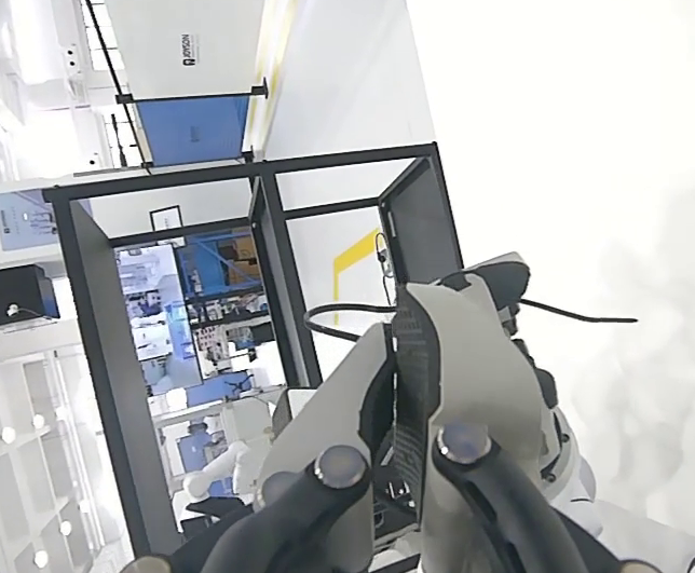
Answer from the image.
Q: Quick one: point (351,80) nearer the lens than point (536,96)?
A: Nope.
Q: Quick one: point (201,125) nearer the lens than point (509,369)?
A: Nope.
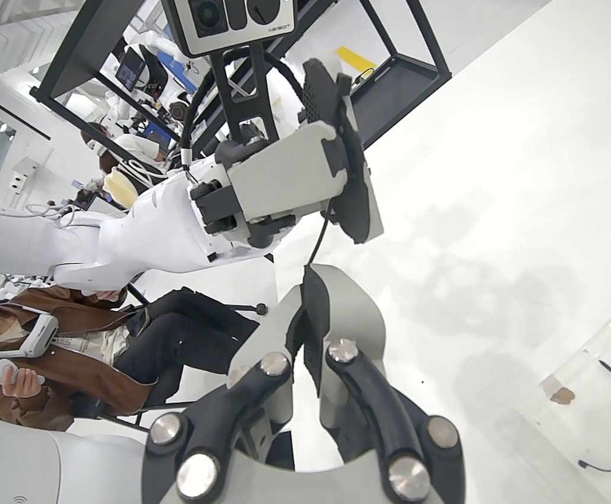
Q: Quick one: point (82,333) nearer the lens than point (498,164)?
A: Nope.
Q: Quick one: point (439,215) nearer the lens than point (415,89)?
A: Yep.
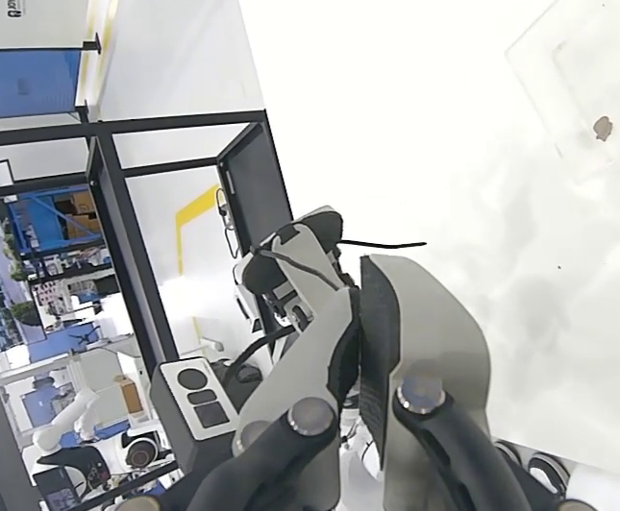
Q: Quick one: point (571,449) nearer the lens than point (305,36)?
A: Yep.
Q: Quick one: point (573,210) nearer the lens than point (199,26)?
A: Yep.
